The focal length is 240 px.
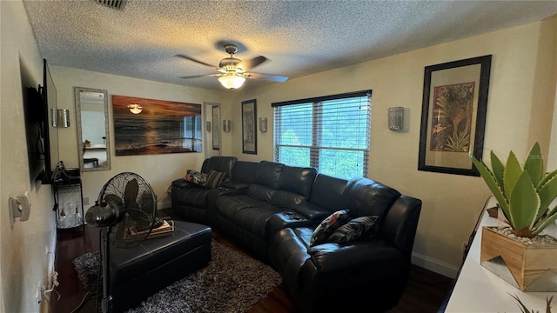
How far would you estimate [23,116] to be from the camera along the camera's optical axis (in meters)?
1.38

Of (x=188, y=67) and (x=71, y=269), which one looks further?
(x=188, y=67)

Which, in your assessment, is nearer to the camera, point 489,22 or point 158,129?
point 489,22

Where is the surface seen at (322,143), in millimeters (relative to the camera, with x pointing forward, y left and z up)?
(3553, -648, 186)

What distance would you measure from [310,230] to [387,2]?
194 centimetres

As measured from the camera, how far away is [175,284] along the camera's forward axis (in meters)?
2.19

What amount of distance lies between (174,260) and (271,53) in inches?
90.5

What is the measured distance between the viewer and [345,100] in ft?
10.6

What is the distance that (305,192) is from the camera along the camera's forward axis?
305 cm

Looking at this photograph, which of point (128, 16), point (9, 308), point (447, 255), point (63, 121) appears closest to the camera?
point (9, 308)

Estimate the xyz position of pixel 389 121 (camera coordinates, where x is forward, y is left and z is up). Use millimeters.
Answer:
(2674, -1231, 391)

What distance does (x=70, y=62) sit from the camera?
305 centimetres

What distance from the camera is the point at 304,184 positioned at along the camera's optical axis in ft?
10.2

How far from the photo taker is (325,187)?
285 centimetres

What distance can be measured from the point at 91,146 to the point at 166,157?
43.4 inches

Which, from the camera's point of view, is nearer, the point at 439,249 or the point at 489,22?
the point at 489,22

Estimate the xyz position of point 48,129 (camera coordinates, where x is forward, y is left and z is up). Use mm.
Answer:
(1554, 1484, 171)

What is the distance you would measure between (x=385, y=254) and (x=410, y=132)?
1423mm

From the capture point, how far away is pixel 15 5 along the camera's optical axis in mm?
1384

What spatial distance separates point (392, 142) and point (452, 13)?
132 cm

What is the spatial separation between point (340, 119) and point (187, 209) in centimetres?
267

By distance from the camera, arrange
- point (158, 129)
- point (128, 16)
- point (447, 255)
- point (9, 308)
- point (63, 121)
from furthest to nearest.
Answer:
point (158, 129) > point (63, 121) > point (447, 255) > point (128, 16) > point (9, 308)

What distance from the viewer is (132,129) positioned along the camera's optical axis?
3955 millimetres
